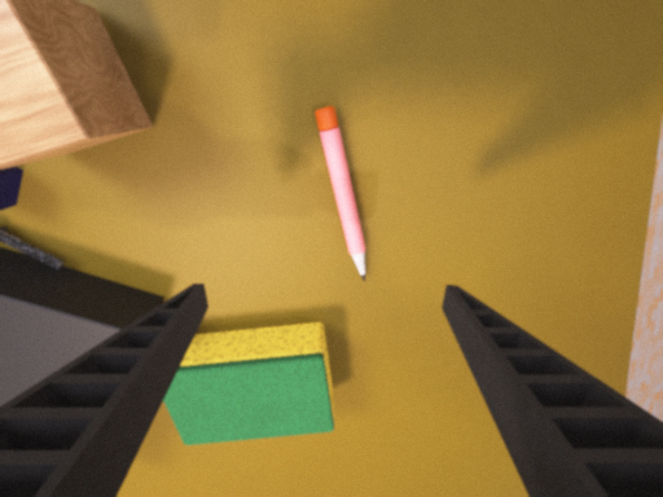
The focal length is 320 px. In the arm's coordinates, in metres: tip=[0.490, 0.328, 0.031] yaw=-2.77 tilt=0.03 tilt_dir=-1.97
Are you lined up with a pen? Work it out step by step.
Pen: pixel (342, 184)
Going straight down, the gripper lands at: (324, 227)
Offset right in the image ≈ 0.010 m
Offset up in the image ≈ 0.028 m
Image right, in the arm's axes = (cos(yaw), sin(yaw)) = (cos(-2.77), sin(-2.77)) = (-0.932, -0.363)
Image up, in the arm's axes = (-sin(yaw), cos(yaw)) = (0.363, -0.932)
Move = offset right * image right + offset up * image up = 0.010 * (-0.932, -0.363) + 0.028 * (0.363, -0.932) = (0.001, -0.030) m
New position = tip + move = (0.490, 0.328) + (0.001, -0.030) = (0.491, 0.298) m
Length of the move = sqrt(0.001^2 + (-0.030)^2) = 0.030 m
Lined up (within 0.02 m)? 0.030 >= 0.02, so no
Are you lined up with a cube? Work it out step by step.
Cube: pixel (60, 82)
Going straight down, the gripper lands at: (324, 227)
Offset right in the image ≈ -0.093 m
Offset up in the image ≈ 0.075 m
Image right, in the arm's axes = (cos(yaw), sin(yaw)) = (cos(-2.77), sin(-2.77)) = (-0.932, -0.363)
Image up, in the arm's axes = (-sin(yaw), cos(yaw)) = (0.363, -0.932)
Move = offset right * image right + offset up * image up = -0.093 * (-0.932, -0.363) + 0.075 * (0.363, -0.932) = (0.114, -0.036) m
New position = tip + move = (0.490, 0.328) + (0.114, -0.036) = (0.604, 0.292) m
Length of the move = sqrt(0.114^2 + (-0.036)^2) = 0.120 m
Lined up (within 0.02 m)? 0.120 >= 0.02, so no
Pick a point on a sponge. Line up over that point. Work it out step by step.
Sponge: pixel (253, 385)
Going straight down, the gripper lands at: (324, 227)
Offset right in the image ≈ -0.044 m
Offset up in the image ≈ -0.090 m
Image right, in the arm's axes = (cos(yaw), sin(yaw)) = (cos(-2.77), sin(-2.77)) = (-0.932, -0.363)
Image up, in the arm's axes = (-sin(yaw), cos(yaw)) = (0.363, -0.932)
Move = offset right * image right + offset up * image up = -0.044 * (-0.932, -0.363) + (-0.090) * (0.363, -0.932) = (0.008, 0.100) m
New position = tip + move = (0.490, 0.328) + (0.008, 0.100) = (0.498, 0.428) m
Length of the move = sqrt(0.008^2 + 0.100^2) = 0.100 m
Lined up already (within 0.02 m)? 0.100 >= 0.02, so no
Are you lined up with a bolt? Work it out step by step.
Bolt: pixel (29, 249)
Going straight down, the gripper lands at: (324, 227)
Offset right in the image ≈ -0.171 m
Offset up in the image ≈ -0.011 m
Image right, in the arm's axes = (cos(yaw), sin(yaw)) = (cos(-2.77), sin(-2.77)) = (-0.932, -0.363)
Image up, in the arm's axes = (-sin(yaw), cos(yaw)) = (0.363, -0.932)
Move = offset right * image right + offset up * image up = -0.171 * (-0.932, -0.363) + (-0.011) * (0.363, -0.932) = (0.155, 0.072) m
New position = tip + move = (0.490, 0.328) + (0.155, 0.072) = (0.645, 0.400) m
Length of the move = sqrt(0.155^2 + 0.072^2) = 0.171 m
Lined up (within 0.02 m)? 0.171 >= 0.02, so no
